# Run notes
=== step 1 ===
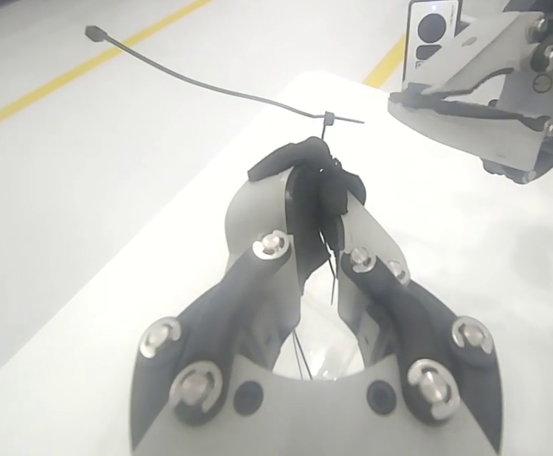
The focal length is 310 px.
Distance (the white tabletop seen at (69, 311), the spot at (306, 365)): 32.1 centimeters.
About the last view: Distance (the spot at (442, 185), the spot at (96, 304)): 53.5 centimeters.
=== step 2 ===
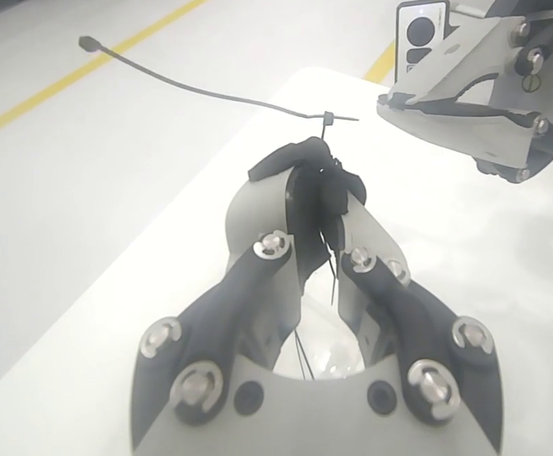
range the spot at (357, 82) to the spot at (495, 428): 63.7 centimeters.
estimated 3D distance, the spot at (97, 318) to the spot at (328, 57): 167.2 centimeters.
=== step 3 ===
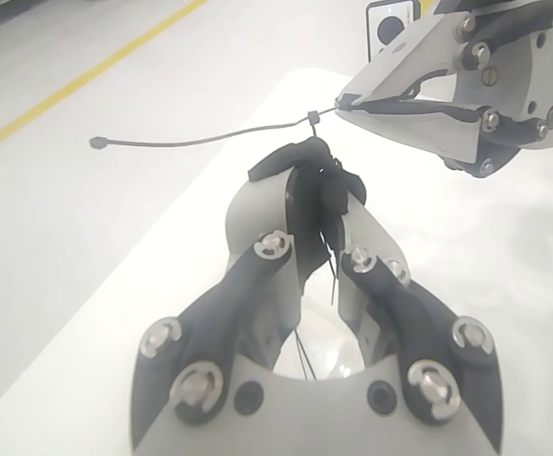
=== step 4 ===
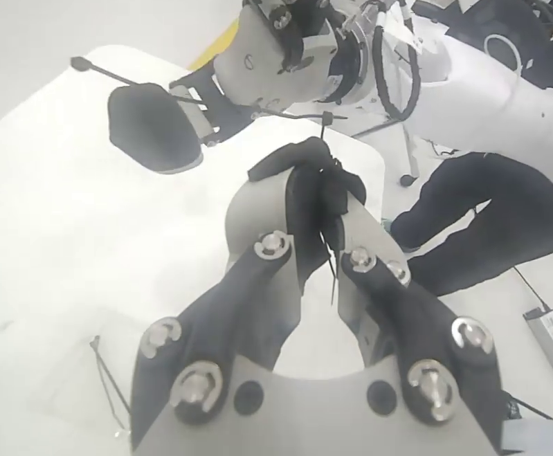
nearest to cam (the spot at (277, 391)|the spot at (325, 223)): The spot at (277, 391).
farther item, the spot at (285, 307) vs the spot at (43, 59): The spot at (43, 59).
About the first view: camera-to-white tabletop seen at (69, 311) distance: 47.8 centimeters.
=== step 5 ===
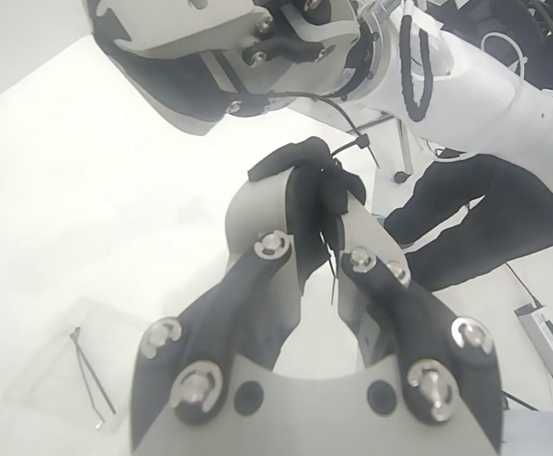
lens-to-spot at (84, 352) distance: 38.9 centimeters.
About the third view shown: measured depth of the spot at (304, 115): 56.8 centimeters.
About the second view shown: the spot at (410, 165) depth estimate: 47.9 centimeters.
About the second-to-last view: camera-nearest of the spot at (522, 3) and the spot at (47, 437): The spot at (47, 437).
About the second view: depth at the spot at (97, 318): 46.6 centimeters.
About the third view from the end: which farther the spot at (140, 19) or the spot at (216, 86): The spot at (140, 19).
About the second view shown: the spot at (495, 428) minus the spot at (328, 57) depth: -155.1 centimeters.
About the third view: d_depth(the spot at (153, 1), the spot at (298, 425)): 216.2 centimeters.
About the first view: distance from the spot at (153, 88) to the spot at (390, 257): 191.2 centimeters.
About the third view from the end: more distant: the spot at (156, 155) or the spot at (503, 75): The spot at (156, 155).
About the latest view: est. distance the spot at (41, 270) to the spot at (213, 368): 42.4 centimeters.
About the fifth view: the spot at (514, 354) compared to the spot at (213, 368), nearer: The spot at (213, 368).
